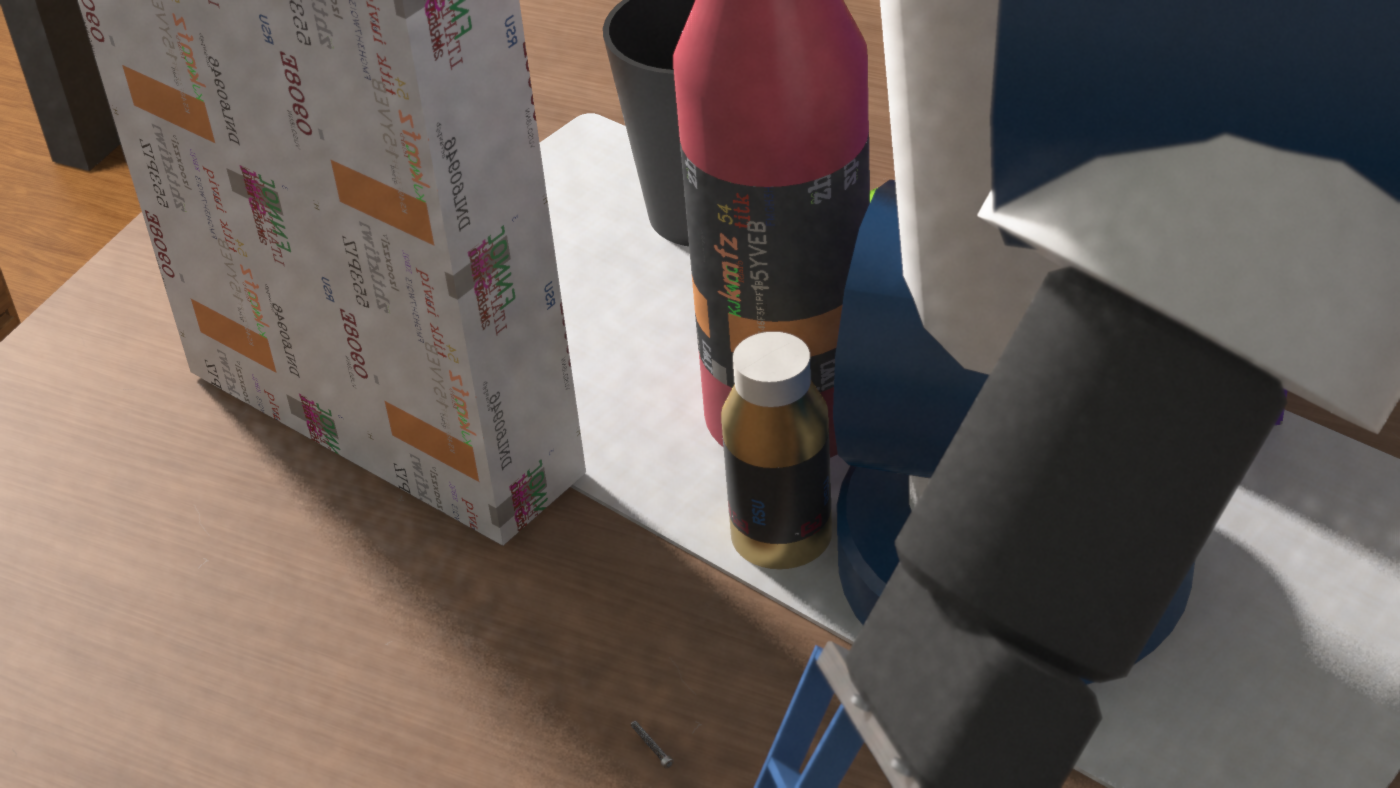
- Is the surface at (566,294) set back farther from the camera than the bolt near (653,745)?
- yes
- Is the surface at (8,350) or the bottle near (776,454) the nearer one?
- the bottle near (776,454)
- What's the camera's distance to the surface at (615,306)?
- 997mm
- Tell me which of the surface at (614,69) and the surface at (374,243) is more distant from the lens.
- the surface at (614,69)
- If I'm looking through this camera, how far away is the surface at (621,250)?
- 1030mm
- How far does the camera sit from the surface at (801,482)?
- 830mm
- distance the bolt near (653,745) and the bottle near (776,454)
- 123mm
